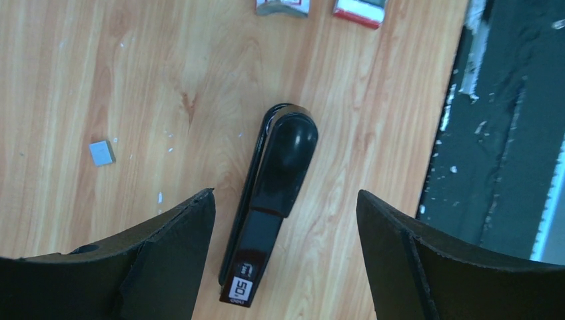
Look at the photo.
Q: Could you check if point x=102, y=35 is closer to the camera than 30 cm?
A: yes
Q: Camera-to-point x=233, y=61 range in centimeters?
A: 21.9
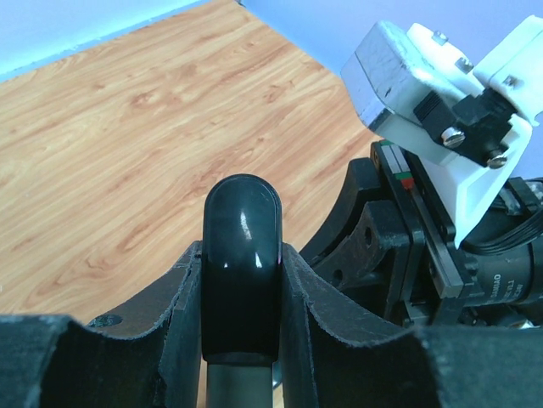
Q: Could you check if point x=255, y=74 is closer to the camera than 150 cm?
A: yes
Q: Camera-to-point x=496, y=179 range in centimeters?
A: 12.6
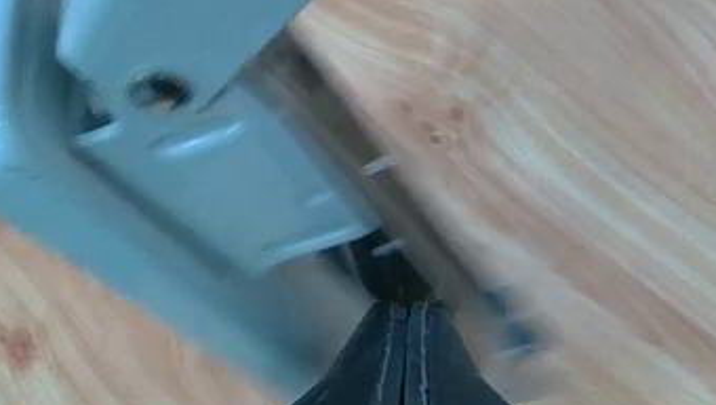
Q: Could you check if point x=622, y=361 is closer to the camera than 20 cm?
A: no
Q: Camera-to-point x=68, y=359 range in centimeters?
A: 32.4
